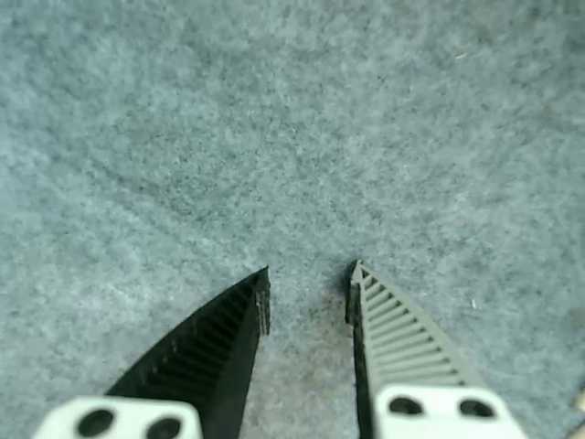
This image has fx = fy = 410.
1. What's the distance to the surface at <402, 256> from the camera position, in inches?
4.9
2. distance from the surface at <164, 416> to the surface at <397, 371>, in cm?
4.4
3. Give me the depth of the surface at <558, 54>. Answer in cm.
11.6
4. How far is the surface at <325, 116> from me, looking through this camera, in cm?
11.6
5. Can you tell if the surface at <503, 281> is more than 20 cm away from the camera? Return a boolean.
false
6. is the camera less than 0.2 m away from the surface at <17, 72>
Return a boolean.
true
